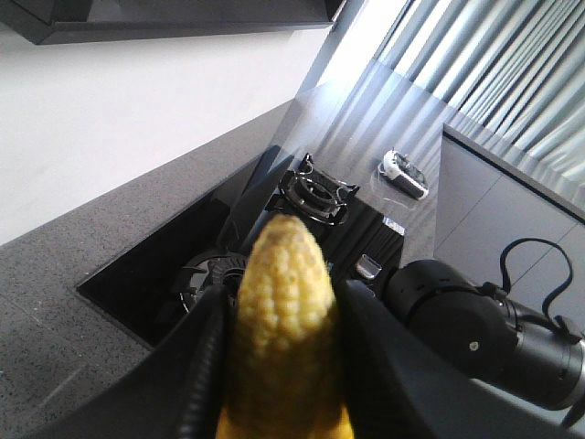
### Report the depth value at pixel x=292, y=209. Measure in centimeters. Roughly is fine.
Approx. 94 centimeters

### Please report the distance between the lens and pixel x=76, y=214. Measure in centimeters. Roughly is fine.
Approx. 65 centimeters

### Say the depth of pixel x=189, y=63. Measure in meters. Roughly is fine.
Approx. 0.71 meters

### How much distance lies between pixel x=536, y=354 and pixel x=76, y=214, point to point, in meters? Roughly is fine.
Approx. 0.58 meters

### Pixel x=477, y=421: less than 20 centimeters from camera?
Yes

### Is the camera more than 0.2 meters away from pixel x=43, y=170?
Yes

